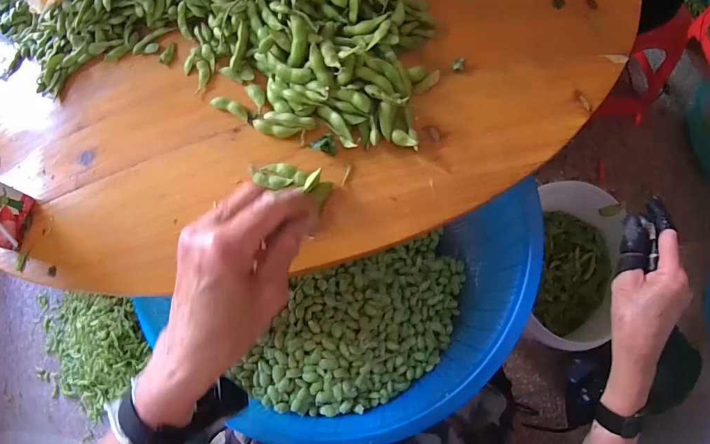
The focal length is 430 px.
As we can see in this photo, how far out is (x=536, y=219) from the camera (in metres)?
0.37

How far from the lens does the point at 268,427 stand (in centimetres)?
36.0

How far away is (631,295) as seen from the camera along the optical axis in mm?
297

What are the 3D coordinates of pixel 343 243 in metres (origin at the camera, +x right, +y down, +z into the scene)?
(-0.009, 0.017, 0.335)

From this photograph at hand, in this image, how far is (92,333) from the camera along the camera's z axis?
0.99m

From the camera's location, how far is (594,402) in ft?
1.06

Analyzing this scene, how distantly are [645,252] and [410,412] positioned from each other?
256mm

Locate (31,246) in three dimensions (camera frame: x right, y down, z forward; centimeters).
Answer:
(-32.7, 1.7, 34.5)

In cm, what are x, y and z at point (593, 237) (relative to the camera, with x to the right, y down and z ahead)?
(54.5, 1.9, 86.3)

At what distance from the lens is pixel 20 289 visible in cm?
109.7

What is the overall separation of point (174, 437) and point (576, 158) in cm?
125.1

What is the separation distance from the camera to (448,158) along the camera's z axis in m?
0.34

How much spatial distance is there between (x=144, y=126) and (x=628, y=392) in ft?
1.65

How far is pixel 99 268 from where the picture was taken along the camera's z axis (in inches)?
13.29

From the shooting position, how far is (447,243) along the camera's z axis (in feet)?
1.70
